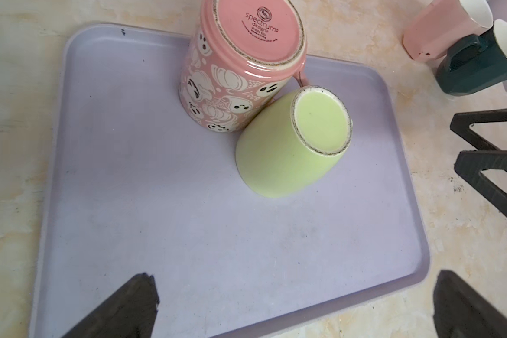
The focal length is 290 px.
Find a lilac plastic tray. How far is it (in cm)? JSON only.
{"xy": [257, 264], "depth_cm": 26.9}
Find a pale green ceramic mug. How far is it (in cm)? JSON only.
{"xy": [294, 141], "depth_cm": 21.7}
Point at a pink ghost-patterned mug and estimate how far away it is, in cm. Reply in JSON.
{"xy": [248, 49], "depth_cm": 20.3}
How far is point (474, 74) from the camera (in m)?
0.457
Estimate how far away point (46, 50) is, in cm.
24.9
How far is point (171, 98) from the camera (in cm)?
28.2
